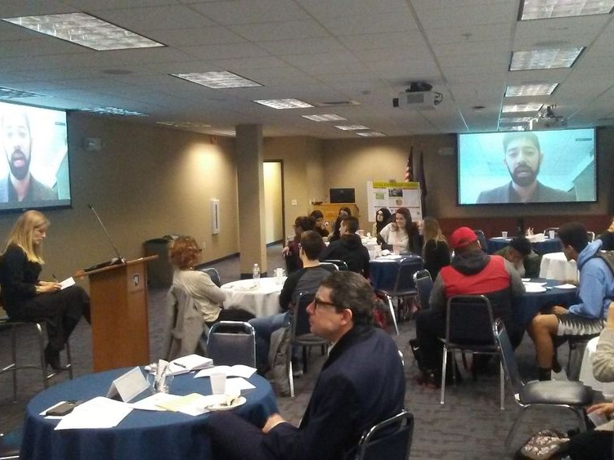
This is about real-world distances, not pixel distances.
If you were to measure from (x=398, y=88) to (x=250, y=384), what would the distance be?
5.44 meters

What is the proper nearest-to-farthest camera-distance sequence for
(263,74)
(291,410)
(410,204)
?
1. (291,410)
2. (263,74)
3. (410,204)

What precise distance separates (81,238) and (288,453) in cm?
787

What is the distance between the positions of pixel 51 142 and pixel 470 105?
19.8ft

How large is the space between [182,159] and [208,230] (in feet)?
5.72

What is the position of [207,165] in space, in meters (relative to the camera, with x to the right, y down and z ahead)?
(-2.10, -1.36, 13.50)

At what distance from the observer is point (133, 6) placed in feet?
13.3

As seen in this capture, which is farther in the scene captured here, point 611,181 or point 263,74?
point 611,181

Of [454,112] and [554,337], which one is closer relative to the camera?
[554,337]

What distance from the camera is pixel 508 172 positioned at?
1466 cm

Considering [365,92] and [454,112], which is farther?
[454,112]

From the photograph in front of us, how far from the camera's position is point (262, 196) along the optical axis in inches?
443

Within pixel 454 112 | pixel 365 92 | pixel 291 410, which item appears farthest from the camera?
pixel 454 112

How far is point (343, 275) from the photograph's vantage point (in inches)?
99.6

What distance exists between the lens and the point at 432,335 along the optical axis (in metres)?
5.10

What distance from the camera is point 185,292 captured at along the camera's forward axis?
189 inches

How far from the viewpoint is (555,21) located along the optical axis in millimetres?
4708

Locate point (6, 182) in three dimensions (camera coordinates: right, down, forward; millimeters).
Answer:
(-3598, -567, 7709)

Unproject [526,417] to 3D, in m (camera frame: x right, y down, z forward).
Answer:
(1.53, 1.30, 4.45)

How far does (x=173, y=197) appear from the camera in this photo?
12.0 metres

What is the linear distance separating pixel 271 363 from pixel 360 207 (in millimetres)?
10949

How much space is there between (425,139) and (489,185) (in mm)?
1873

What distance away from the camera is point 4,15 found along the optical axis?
417 cm
